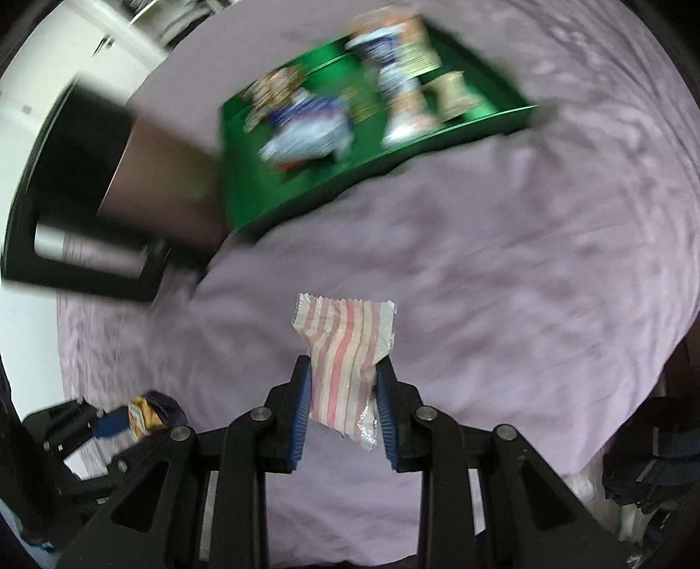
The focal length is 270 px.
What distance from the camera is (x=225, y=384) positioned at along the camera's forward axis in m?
0.196

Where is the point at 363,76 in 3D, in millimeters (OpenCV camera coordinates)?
(24, -246, 232)

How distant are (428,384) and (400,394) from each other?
0.073m

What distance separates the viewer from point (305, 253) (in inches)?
7.68

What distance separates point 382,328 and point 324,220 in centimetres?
11.7

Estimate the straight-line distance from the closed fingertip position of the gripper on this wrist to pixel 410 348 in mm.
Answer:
50

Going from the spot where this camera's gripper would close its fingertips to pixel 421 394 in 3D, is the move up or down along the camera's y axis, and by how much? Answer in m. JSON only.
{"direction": "down", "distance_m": 0.024}

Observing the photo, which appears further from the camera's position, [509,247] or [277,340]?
[277,340]

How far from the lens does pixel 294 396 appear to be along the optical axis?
87 mm

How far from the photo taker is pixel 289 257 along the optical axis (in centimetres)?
19.9

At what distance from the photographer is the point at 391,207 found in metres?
0.182

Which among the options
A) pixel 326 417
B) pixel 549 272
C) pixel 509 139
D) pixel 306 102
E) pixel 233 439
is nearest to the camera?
pixel 233 439

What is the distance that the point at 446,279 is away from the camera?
6.34 inches

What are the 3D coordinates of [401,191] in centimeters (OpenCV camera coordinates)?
(4.2, -7.4, 18.1)

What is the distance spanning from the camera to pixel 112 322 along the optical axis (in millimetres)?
288

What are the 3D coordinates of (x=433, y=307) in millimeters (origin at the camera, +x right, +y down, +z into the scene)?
(56, 8, 160)

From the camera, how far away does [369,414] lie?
0.339 feet

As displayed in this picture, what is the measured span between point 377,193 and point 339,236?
0.141 ft

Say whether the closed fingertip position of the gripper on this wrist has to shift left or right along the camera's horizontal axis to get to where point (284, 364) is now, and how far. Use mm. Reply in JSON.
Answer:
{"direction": "left", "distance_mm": 42}

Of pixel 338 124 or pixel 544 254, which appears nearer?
pixel 544 254

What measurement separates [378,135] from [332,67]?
141 millimetres

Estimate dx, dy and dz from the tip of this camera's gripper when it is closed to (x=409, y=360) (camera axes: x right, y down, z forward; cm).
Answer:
(3.9, 0.3, 2.8)

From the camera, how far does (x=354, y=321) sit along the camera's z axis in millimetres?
113

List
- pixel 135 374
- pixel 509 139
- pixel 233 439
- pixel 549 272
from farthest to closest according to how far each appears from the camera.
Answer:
1. pixel 135 374
2. pixel 509 139
3. pixel 549 272
4. pixel 233 439

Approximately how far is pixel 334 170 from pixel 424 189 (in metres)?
0.088

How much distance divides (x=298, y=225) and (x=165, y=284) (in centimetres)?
17.8

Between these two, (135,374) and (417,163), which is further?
(135,374)
